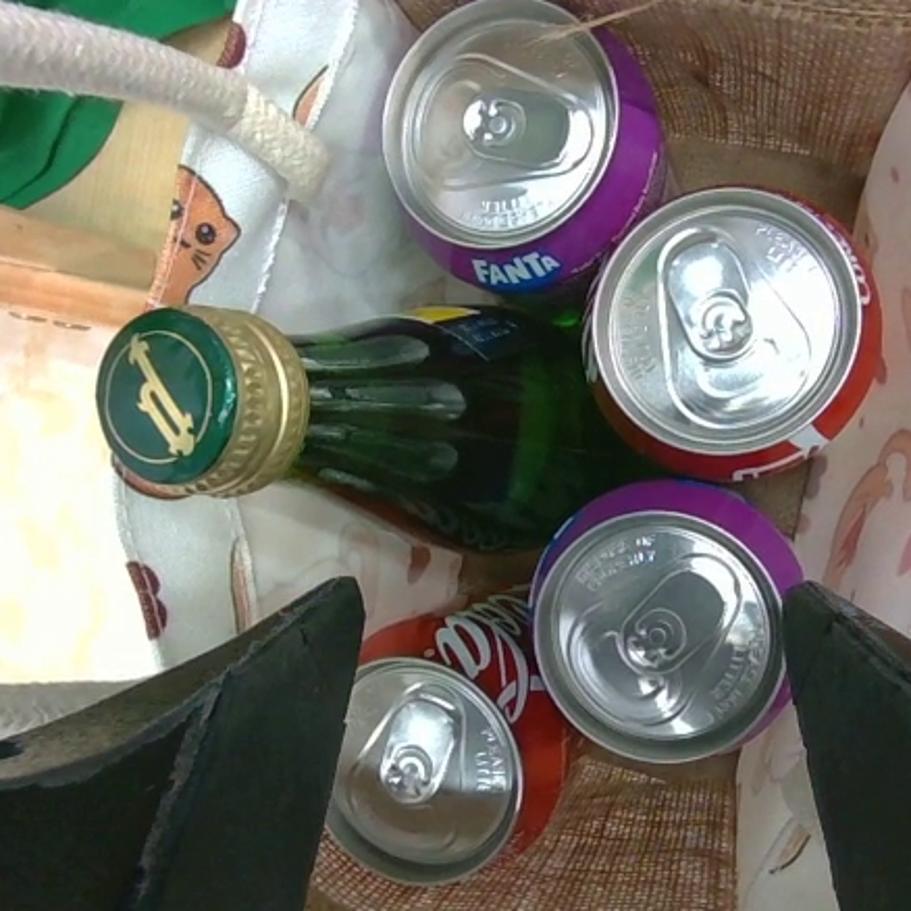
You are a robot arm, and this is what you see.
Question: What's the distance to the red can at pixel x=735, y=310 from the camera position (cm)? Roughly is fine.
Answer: It's roughly 17 centimeters from the lens.

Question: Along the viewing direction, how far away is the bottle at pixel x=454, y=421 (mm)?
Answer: Roughly 172 millimeters from the viewpoint.

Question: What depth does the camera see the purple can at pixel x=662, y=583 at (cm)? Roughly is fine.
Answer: It's 17 centimeters away.

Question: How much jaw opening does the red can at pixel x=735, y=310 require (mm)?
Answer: Best guess: 59 millimeters.

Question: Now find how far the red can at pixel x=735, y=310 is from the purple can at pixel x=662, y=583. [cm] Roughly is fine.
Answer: Straight line: 6 centimeters.

